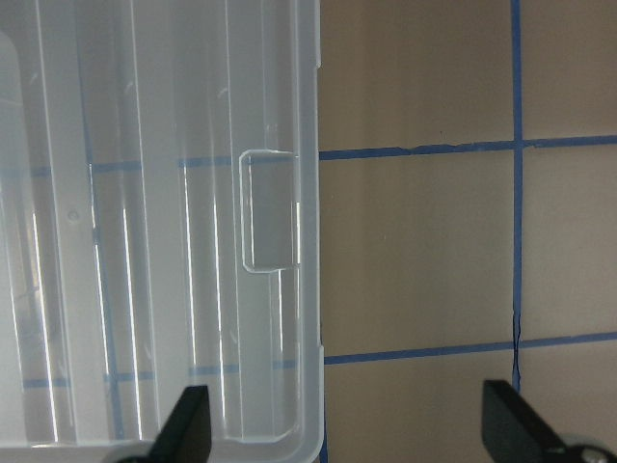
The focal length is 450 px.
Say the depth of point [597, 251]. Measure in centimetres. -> 53.1 cm.
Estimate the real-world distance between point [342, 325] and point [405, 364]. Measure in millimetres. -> 91 mm.
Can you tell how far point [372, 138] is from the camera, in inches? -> 19.5 in.
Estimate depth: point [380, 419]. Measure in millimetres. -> 546 mm.
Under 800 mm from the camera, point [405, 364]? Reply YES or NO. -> YES.
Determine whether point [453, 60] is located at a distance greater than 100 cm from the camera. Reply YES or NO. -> NO.
